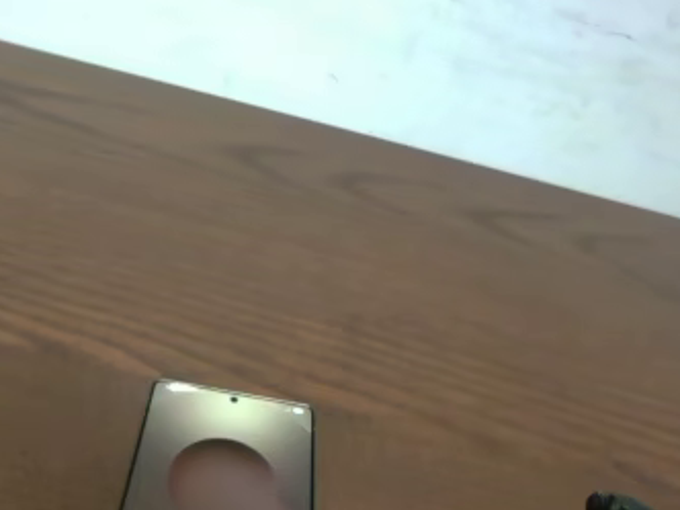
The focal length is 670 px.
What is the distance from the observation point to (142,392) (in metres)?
0.30

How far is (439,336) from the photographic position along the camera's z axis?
40.8 cm

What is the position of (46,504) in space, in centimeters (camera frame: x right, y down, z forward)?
(-11.4, 9.7, 24.3)

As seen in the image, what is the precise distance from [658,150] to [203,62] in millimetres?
420

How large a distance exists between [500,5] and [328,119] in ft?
0.56

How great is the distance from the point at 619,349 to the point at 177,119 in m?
0.37

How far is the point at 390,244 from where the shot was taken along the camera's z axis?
0.48 metres

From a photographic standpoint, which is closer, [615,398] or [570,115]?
[615,398]

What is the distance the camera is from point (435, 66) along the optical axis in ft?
1.95

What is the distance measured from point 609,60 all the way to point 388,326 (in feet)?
1.14

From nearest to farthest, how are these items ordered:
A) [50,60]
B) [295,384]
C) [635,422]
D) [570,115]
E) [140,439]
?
[140,439] < [295,384] < [635,422] < [50,60] < [570,115]

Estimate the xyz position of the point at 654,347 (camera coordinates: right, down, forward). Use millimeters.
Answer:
(213, 64, 469)

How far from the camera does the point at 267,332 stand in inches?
14.31

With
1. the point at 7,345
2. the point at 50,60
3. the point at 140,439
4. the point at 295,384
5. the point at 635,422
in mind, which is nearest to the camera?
the point at 140,439

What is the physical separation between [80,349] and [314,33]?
0.37 metres

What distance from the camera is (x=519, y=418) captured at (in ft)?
1.21

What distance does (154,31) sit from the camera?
0.57 metres

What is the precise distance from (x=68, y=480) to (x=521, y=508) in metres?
0.21

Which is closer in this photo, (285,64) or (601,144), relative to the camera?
(285,64)

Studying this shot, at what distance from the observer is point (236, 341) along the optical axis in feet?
1.15

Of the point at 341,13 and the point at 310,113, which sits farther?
the point at 310,113

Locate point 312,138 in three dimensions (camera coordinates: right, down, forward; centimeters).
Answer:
(-2.6, -10.0, 58.5)

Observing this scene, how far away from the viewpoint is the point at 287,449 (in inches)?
11.32
